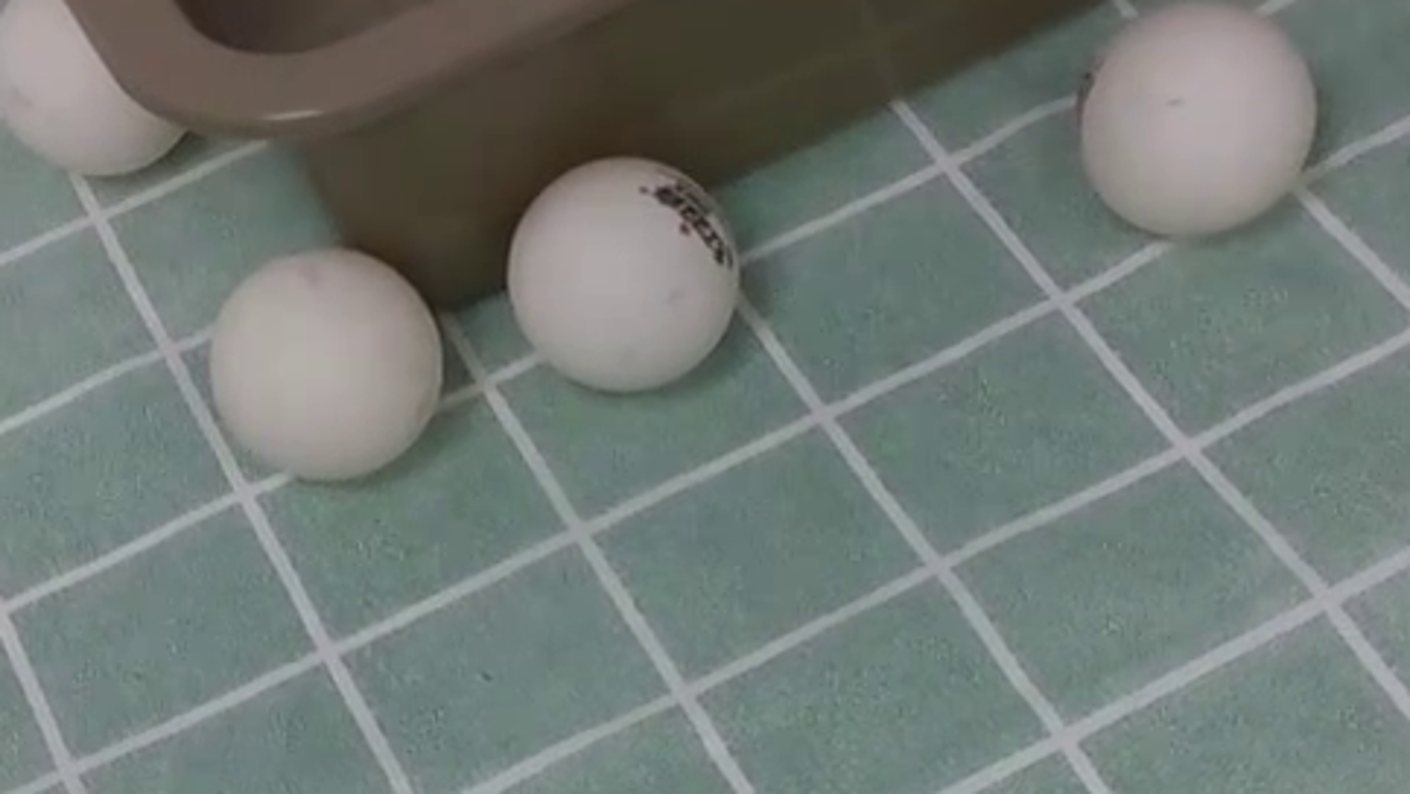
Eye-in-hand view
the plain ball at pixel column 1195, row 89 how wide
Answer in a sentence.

That'd be about 39 mm.

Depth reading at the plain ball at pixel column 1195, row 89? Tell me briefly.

Close to 436 mm.

